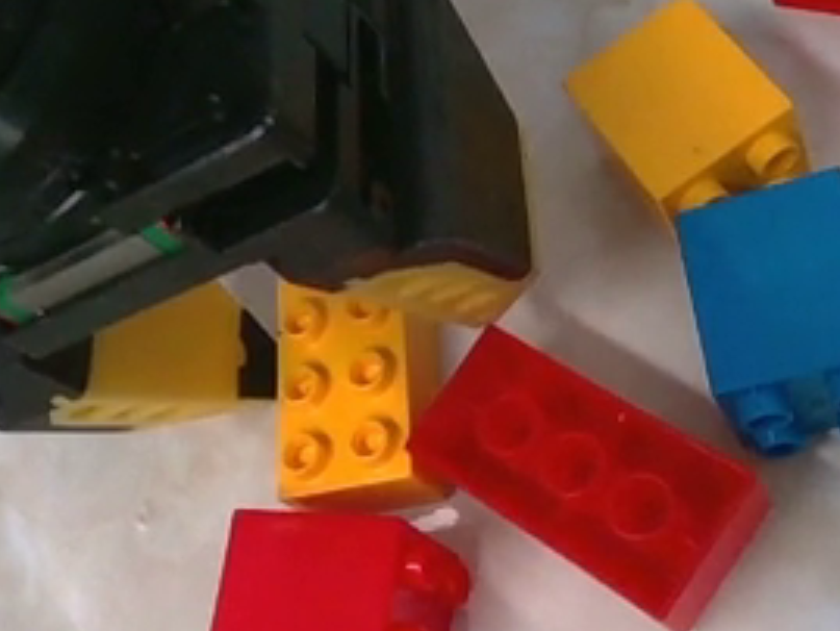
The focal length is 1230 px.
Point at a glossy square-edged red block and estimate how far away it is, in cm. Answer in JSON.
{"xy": [329, 601], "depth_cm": 23.5}
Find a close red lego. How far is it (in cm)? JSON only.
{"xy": [657, 513], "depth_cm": 22.2}
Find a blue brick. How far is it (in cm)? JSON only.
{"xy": [782, 273], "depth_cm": 22.1}
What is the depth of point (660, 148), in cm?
24.2
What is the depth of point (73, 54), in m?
0.178
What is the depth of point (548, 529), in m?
0.231
